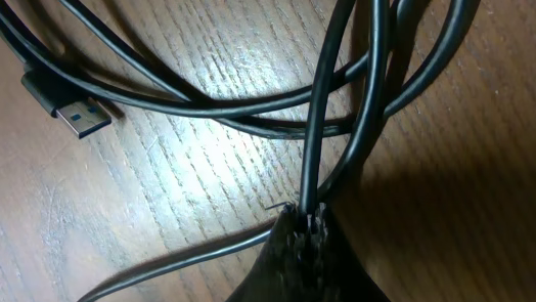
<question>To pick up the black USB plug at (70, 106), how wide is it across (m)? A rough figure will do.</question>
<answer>0.01</answer>
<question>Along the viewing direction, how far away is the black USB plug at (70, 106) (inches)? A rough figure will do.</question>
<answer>5</answer>
